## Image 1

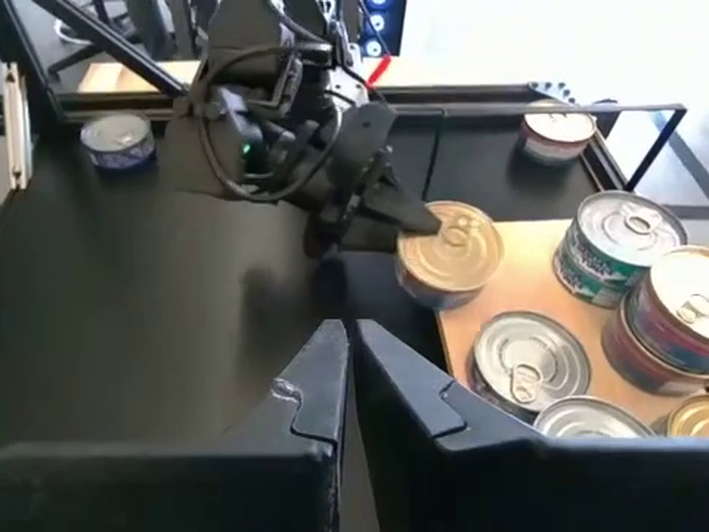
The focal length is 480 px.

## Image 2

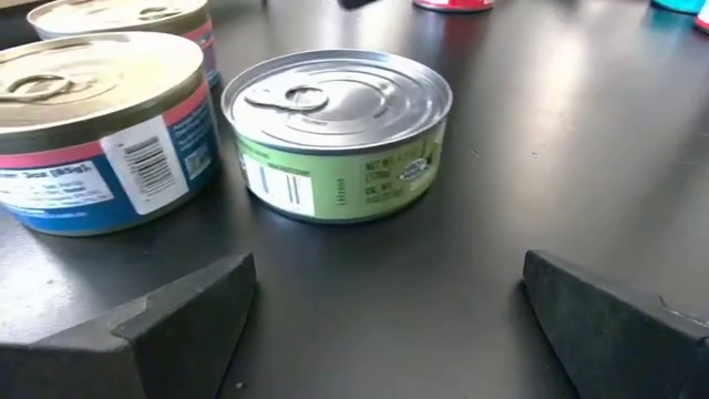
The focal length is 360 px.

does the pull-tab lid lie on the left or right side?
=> left
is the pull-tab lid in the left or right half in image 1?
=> right
